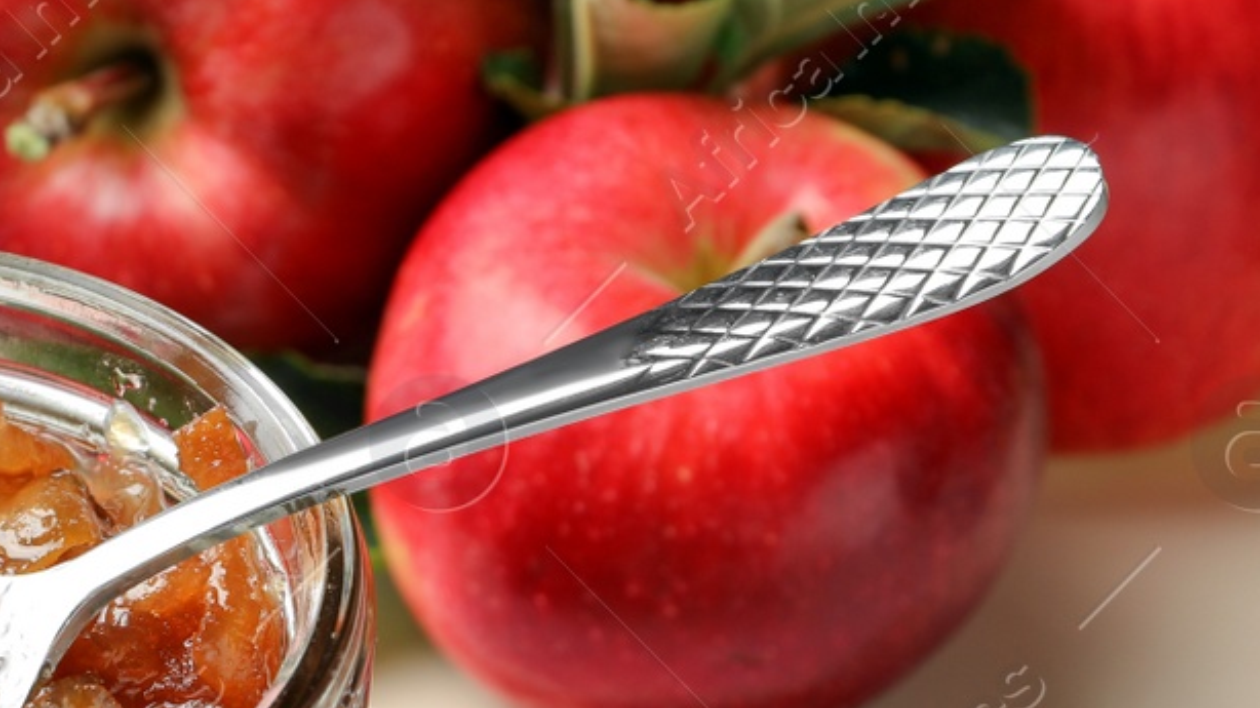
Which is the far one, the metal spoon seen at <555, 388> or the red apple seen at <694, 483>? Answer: red apple
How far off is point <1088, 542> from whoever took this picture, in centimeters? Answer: 54.8
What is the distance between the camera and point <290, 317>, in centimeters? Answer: 54.8
